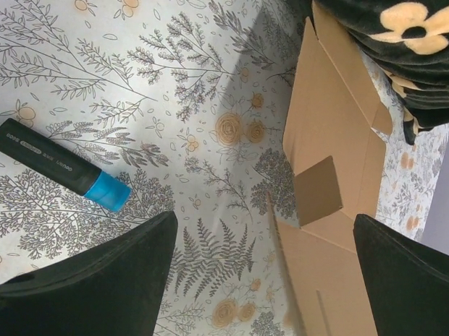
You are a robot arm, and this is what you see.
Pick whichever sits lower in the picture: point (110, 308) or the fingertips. point (110, 308)
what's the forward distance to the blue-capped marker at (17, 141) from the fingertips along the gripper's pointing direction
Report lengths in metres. 0.083 m
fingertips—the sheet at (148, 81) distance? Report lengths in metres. 0.216 m
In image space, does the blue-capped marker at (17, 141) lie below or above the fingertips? above
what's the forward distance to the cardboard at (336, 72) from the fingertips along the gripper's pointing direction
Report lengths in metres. 0.301 m
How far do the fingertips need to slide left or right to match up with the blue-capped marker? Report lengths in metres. 0.184 m to the left
